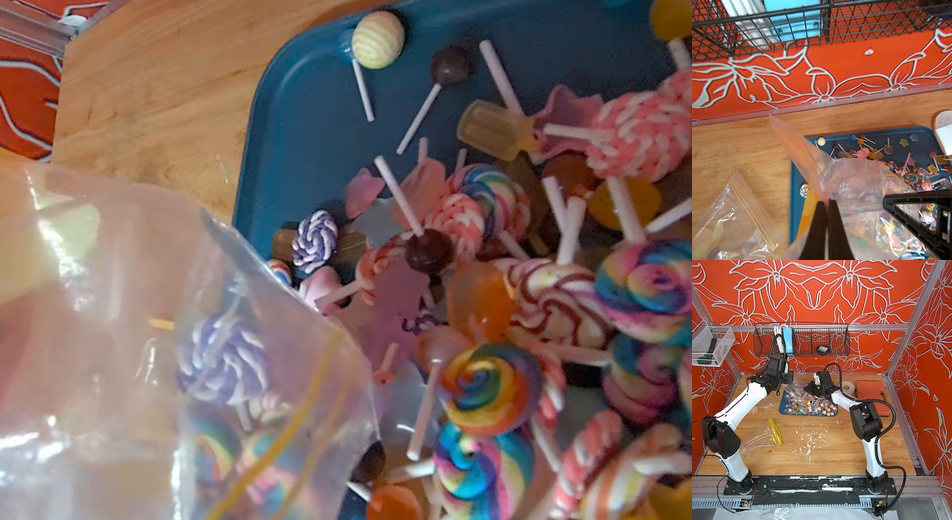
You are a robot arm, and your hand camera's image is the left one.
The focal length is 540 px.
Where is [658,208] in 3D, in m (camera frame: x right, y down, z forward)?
(0.078, -0.013, 0.173)

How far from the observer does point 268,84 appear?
299 millimetres

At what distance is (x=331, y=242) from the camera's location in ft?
0.825

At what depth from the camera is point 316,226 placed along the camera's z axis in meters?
0.256

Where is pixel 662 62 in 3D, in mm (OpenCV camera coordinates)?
(88, -54, 193)

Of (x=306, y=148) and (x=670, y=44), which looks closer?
(x=670, y=44)

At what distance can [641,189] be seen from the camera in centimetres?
17.1

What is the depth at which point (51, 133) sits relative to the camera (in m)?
0.593

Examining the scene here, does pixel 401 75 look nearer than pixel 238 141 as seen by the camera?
Yes

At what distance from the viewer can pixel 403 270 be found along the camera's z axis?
18.7cm

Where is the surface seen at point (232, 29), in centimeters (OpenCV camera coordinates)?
(-7.4, -13.8, 34.5)

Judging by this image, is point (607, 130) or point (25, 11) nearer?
point (607, 130)

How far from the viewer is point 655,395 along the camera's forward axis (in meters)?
0.148

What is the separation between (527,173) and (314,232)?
0.300 ft

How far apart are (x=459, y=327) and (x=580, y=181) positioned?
56 millimetres

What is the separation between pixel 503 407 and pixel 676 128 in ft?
0.299

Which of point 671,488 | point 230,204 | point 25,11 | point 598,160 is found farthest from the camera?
point 25,11

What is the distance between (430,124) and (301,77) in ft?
0.282

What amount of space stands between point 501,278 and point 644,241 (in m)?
0.032

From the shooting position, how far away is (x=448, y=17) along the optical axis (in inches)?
9.43

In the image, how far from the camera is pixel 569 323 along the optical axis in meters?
0.159

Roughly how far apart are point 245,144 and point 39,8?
406mm

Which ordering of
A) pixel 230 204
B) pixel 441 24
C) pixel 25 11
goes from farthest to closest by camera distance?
pixel 25 11 > pixel 230 204 > pixel 441 24
